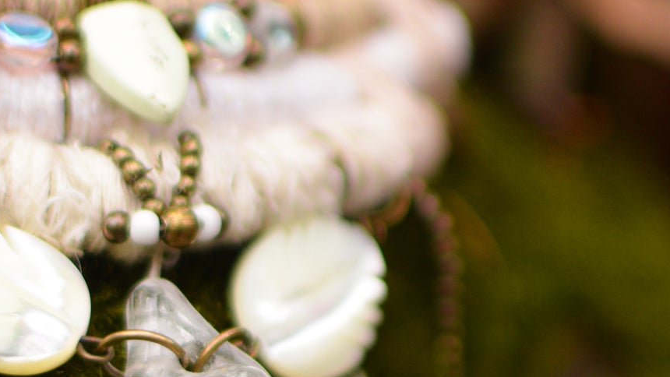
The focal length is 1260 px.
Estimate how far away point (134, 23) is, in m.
0.136
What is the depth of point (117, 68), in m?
0.133
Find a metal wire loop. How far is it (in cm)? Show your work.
Pixel: (146, 336)
Edge pixels: (77, 350), (255, 343)
Span in the image = √((255 - 77)² + (350 - 343)²) = 178 px
Actual span ≈ 1.8 cm
Distance from the camera = focal length × actual span / span in the image = 1260 × 1.8 / 178 = 12.7 cm
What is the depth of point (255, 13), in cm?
14.9
